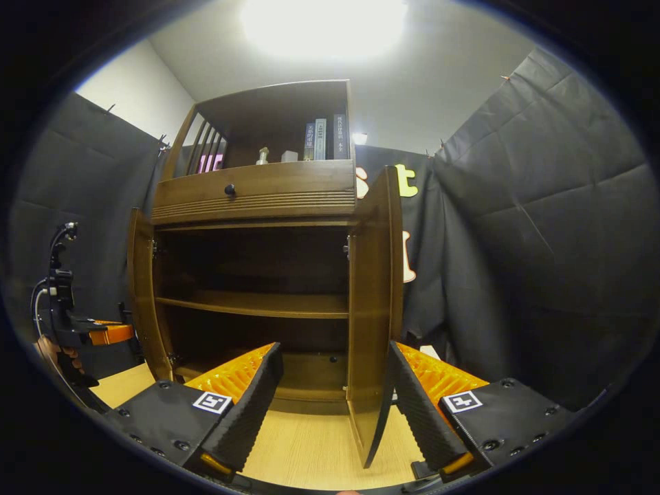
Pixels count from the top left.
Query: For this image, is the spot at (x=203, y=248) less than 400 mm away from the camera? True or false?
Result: False.
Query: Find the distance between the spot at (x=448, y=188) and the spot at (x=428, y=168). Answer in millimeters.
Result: About 331 mm.
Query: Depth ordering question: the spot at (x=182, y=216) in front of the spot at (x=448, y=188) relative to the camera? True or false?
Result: True.
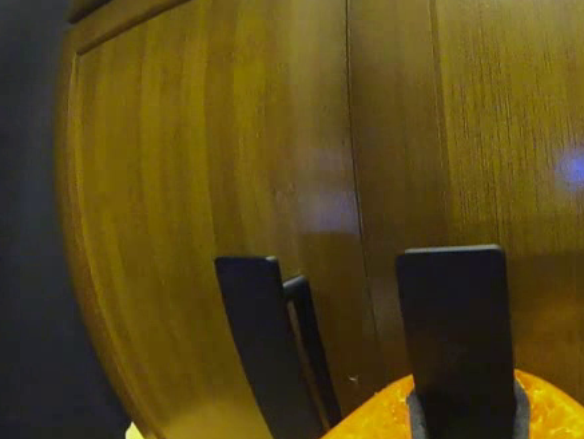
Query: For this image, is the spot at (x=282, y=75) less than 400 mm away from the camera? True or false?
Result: True.
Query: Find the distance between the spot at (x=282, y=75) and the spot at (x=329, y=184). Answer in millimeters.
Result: About 57 mm.
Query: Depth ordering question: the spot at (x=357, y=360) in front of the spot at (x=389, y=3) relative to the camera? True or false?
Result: False.
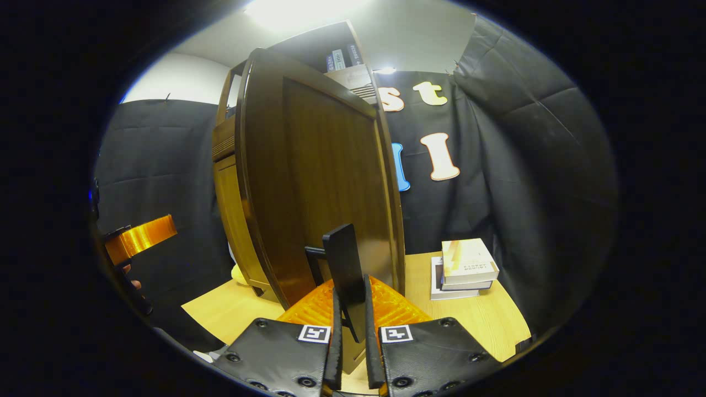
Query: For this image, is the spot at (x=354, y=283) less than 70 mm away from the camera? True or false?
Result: False.
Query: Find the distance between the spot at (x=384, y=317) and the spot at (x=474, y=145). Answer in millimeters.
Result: About 1098 mm.
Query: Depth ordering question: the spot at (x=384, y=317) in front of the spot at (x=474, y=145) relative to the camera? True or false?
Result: True.
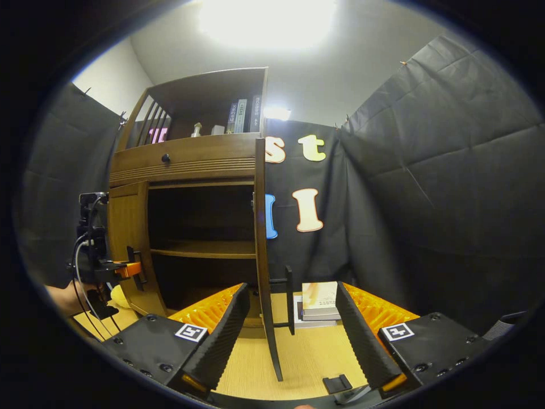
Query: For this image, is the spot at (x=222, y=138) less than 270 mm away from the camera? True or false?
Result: False.
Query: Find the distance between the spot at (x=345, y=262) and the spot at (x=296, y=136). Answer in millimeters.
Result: About 1113 mm.
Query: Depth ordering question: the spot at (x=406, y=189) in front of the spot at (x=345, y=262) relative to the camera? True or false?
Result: True.
